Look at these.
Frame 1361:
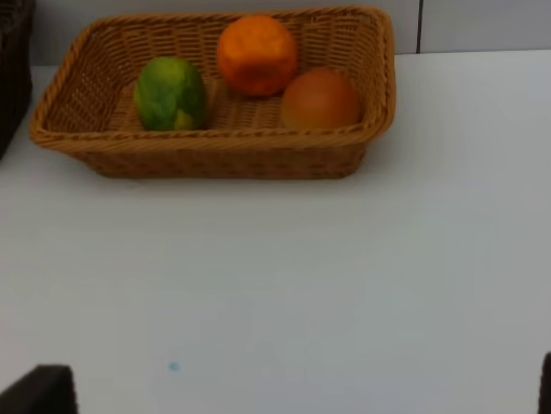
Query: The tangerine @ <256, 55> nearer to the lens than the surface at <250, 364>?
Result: No
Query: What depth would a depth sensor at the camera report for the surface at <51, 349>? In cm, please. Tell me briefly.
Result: Approximately 44.8cm.
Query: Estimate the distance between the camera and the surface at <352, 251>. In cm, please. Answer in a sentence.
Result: I'd estimate 48.7cm.
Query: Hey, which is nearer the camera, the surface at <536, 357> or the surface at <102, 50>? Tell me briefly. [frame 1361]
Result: the surface at <536, 357>
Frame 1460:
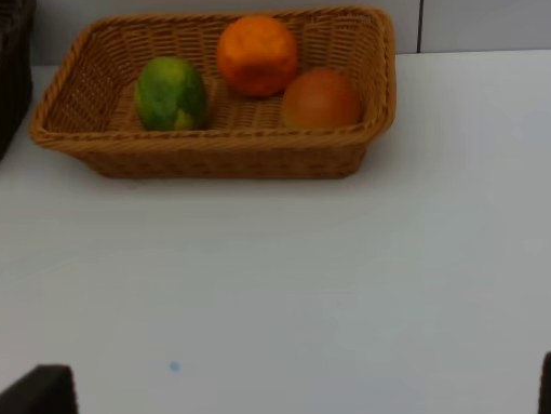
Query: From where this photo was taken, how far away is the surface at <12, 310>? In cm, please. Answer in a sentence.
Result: I'd estimate 47.5cm.
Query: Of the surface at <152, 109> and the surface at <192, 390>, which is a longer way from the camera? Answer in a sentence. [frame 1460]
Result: It's the surface at <152, 109>.
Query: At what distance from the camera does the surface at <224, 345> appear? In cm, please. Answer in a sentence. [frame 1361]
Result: It's 43.9cm away.
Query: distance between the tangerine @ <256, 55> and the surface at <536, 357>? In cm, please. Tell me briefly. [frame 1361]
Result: 33.2cm
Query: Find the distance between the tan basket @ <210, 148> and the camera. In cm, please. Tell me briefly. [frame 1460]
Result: Depth: 49.2cm.
